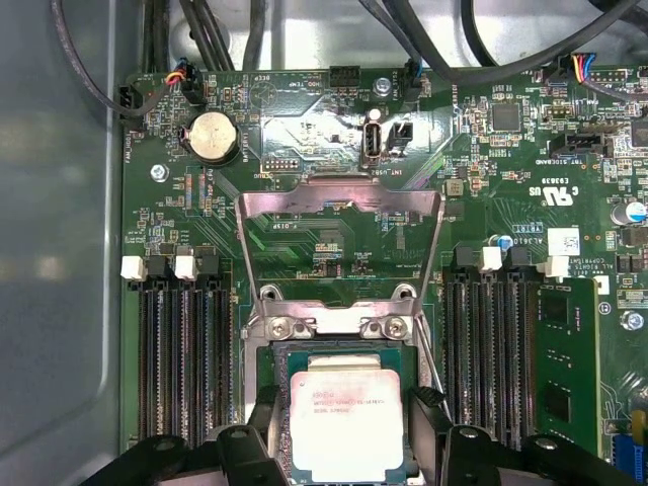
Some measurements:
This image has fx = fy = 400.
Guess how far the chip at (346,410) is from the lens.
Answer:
Approximately 15.5 cm.
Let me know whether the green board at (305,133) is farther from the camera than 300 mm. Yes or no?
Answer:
No.
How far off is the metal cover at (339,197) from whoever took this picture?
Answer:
Approximately 16.7 cm.
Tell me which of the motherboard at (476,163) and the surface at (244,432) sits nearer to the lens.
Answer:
Looks like the surface at (244,432).
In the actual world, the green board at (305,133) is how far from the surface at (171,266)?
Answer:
About 7.9 cm, straight-line.
